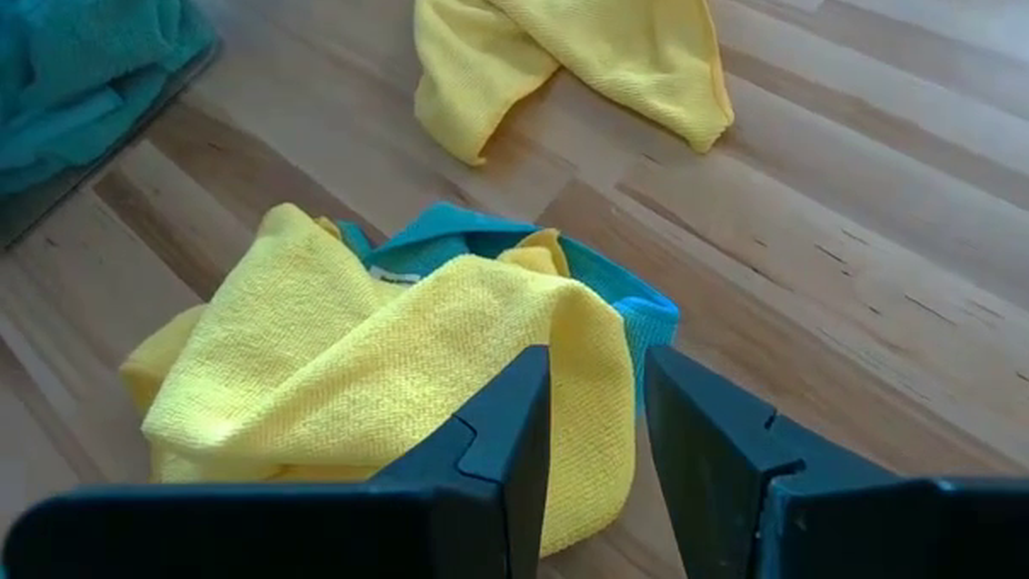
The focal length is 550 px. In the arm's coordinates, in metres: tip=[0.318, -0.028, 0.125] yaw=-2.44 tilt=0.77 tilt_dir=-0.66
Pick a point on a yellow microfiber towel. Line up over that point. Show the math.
Yellow microfiber towel: at (300, 377)
Going straight down, the gripper lands at: (643, 436)
Gap right in the picture ~ -0.114 m
Gap up in the picture ~ 0.015 m
Picture right, in the arm's axes = (cos(yaw), sin(yaw)) = (cos(-2.44), sin(-2.44)) = (-0.764, -0.645)
Picture up, in the arm's axes = (-sin(yaw), cos(yaw)) = (0.645, -0.764)
Move = gap right * picture right + gap up * picture up = -0.114 * (-0.764, -0.645) + 0.015 * (0.645, -0.764) = (0.097, 0.062) m
New position = tip + move = (0.318, -0.028) + (0.097, 0.062) = (0.415, 0.034) m
Length of the move = sqrt(0.097**2 + 0.062**2) = 0.115 m
Lined up to begin with (within 0.02 m)? 0.115 >= 0.02, so no
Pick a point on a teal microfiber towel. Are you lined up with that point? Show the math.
Teal microfiber towel: at (101, 28)
Going straight down, the gripper lands at: (643, 436)
Gap right in the picture ~ -0.284 m
Gap up in the picture ~ 0.218 m
Picture right, in the arm's axes = (cos(yaw), sin(yaw)) = (cos(-2.44), sin(-2.44)) = (-0.764, -0.645)
Picture up, in the arm's axes = (-sin(yaw), cos(yaw)) = (0.645, -0.764)
Move = gap right * picture right + gap up * picture up = -0.284 * (-0.764, -0.645) + 0.218 * (0.645, -0.764) = (0.358, 0.017) m
New position = tip + move = (0.318, -0.028) + (0.358, 0.017) = (0.676, -0.011) m
Length of the move = sqrt(0.358**2 + 0.017**2) = 0.358 m
Lined up (within 0.02 m)? 0.358 >= 0.02, so no
